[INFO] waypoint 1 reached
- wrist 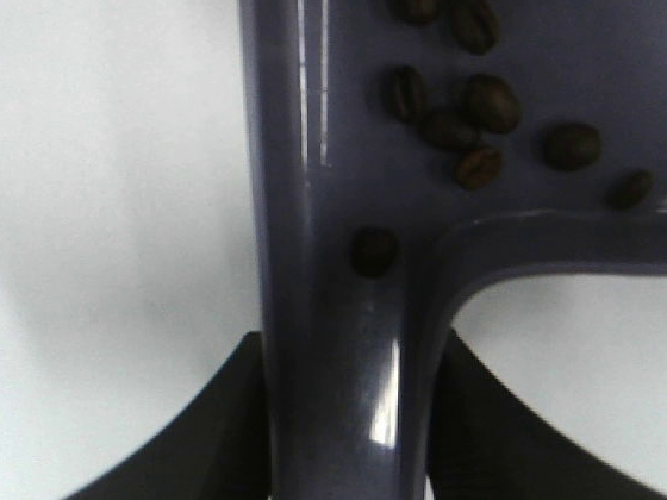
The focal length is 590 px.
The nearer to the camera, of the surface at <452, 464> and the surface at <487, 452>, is the surface at <487, 452>.
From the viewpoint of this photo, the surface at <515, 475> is 71 millimetres away.
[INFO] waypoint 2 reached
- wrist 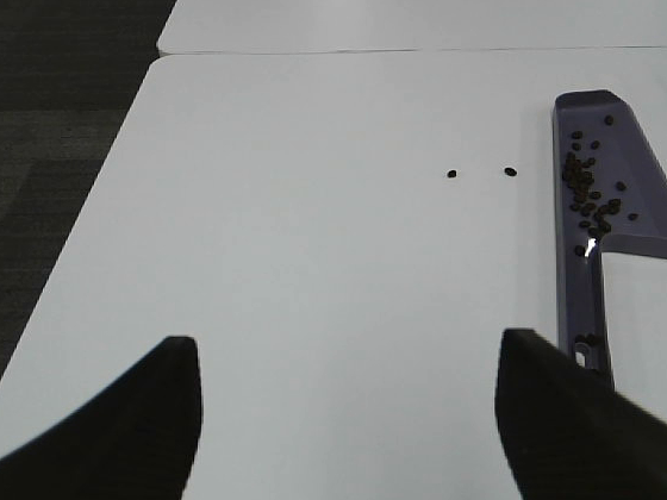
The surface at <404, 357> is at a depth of 454 millimetres.
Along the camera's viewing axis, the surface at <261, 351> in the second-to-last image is 108 millimetres out.
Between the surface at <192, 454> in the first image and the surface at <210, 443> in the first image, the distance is 3 millimetres.
